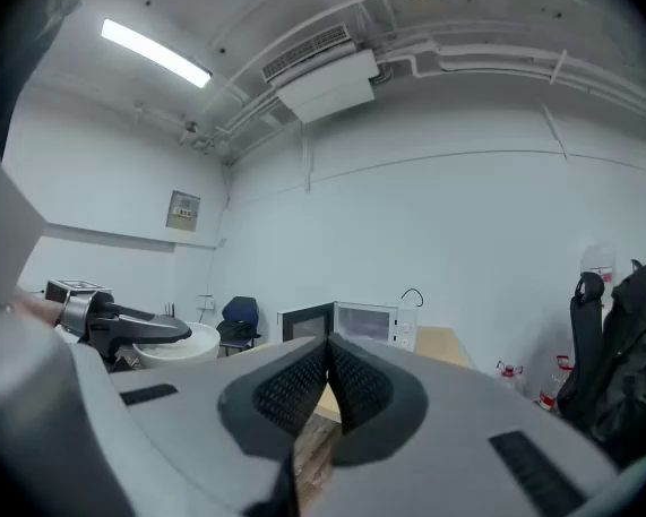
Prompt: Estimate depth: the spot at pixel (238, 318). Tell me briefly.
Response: About 1.7 m.

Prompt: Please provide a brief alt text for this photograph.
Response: A wide-angle view from a gripper shows a white-walled room with an open appliance on a table and a chair in the corner.

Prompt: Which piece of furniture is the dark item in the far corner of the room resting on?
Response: A dark blue chair

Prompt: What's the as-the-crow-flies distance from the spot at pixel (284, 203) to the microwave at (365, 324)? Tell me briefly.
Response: Straight line: 1.6 m.

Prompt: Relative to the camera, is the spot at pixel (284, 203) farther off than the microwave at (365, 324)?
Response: yep

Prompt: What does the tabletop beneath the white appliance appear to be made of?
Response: The tabletop appears to be made of light-coloured wood or a wood-effect board.

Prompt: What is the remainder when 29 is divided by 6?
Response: Five

